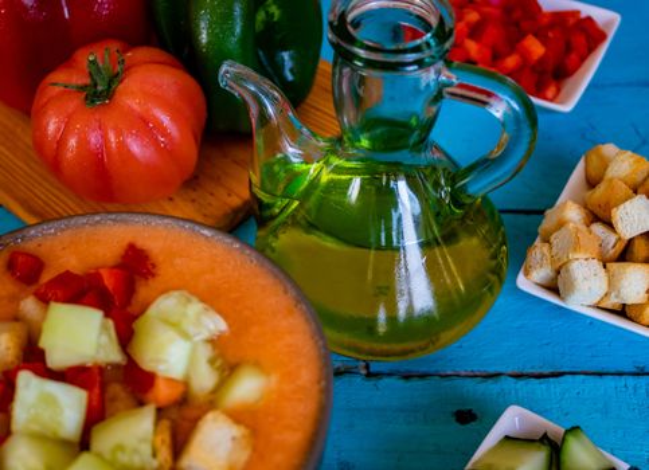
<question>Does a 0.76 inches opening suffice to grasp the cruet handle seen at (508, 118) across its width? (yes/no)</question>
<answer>no</answer>
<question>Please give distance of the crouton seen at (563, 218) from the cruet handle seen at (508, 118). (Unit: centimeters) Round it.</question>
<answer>approx. 9 centimeters</answer>
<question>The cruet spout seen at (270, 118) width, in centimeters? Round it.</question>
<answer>approx. 2 centimeters</answer>
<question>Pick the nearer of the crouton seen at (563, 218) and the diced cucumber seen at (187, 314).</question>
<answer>the diced cucumber</answer>
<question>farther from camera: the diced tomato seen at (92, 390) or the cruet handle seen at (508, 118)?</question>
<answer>the cruet handle</answer>
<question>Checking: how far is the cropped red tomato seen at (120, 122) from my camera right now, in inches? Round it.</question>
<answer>approx. 22 inches</answer>
